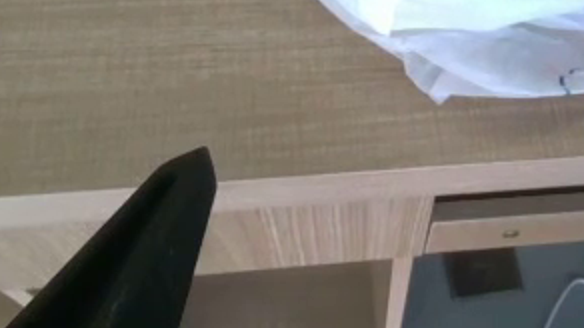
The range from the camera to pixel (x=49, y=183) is 29.9 centimeters.
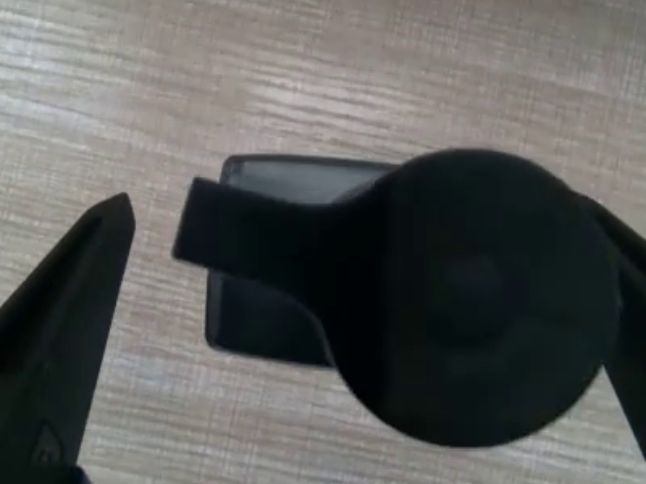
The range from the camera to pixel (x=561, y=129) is 20.2 centimeters.
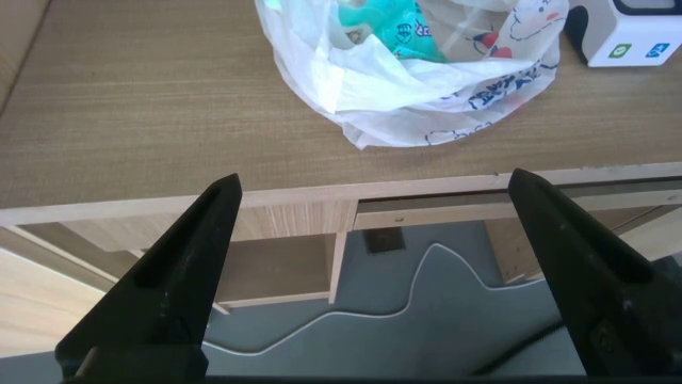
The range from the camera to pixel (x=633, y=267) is 8.4 centimeters.
